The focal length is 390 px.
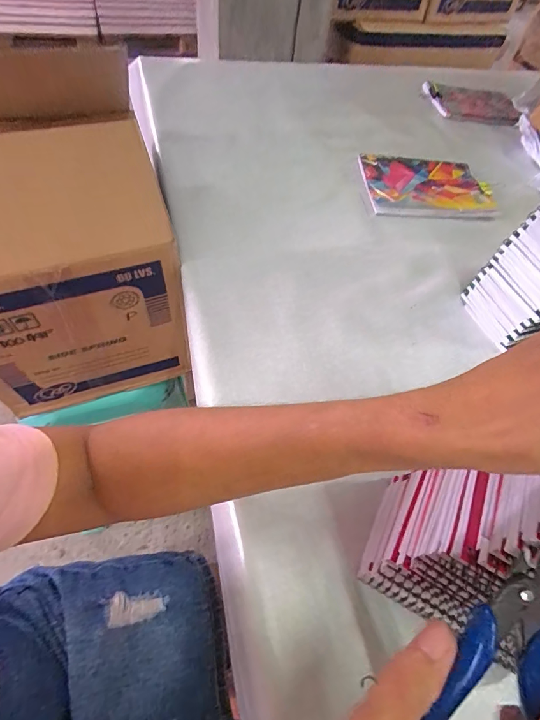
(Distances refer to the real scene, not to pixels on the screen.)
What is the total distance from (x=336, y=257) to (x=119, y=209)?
27.3 centimetres

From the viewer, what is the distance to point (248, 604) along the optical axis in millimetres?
306

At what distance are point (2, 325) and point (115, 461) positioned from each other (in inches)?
11.74

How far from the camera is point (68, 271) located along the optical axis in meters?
0.409

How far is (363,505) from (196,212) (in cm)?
42.9

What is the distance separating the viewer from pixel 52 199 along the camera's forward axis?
41.3 cm

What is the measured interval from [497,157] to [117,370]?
30.19 inches

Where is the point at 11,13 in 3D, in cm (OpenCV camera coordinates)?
(-125.4, -168.1, 183.2)

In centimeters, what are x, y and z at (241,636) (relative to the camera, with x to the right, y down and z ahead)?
(-2.2, 21.0, 30.2)

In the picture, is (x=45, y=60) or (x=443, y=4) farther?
(x=443, y=4)

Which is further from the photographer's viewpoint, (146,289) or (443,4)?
(443,4)

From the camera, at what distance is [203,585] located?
0.464 metres

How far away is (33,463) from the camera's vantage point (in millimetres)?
223

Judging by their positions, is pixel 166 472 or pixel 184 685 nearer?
pixel 166 472

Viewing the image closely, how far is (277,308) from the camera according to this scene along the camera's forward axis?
457mm

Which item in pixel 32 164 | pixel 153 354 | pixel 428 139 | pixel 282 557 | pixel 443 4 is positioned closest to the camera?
pixel 282 557

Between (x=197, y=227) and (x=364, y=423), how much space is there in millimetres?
437

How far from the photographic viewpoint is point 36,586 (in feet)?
1.360

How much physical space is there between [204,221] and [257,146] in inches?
8.59

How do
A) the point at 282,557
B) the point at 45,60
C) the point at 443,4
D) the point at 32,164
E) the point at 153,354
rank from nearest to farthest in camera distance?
1. the point at 282,557
2. the point at 32,164
3. the point at 45,60
4. the point at 153,354
5. the point at 443,4

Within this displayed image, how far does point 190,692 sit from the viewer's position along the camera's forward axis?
0.410m

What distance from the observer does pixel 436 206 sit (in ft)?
1.917

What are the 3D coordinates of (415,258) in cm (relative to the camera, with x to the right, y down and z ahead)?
(19.7, -13.8, 52.5)
